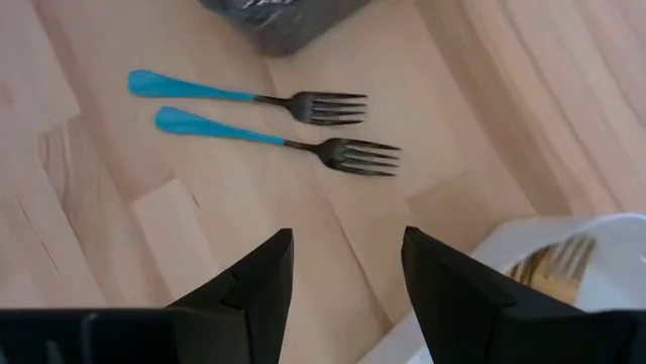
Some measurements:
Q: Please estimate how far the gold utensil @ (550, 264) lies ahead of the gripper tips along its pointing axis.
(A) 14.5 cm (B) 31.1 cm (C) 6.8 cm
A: (C)
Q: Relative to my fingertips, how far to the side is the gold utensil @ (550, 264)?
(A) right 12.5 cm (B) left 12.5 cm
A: (A)
